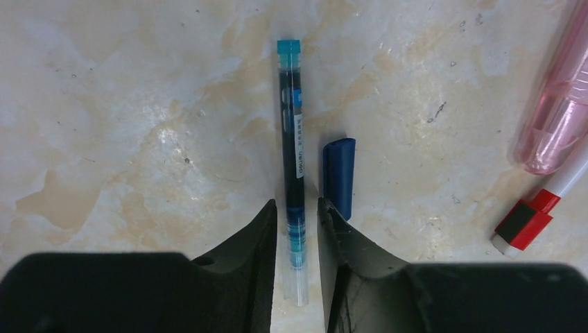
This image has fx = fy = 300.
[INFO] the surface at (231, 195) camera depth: 15.2 cm
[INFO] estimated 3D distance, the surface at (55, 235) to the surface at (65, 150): 5.1 cm
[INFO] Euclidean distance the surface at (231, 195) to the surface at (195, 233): 3.0 cm
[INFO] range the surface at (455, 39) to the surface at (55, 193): 20.0 cm
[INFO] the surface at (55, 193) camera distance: 14.6 cm
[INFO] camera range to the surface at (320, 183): 15.2 cm
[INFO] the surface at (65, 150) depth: 13.7 cm
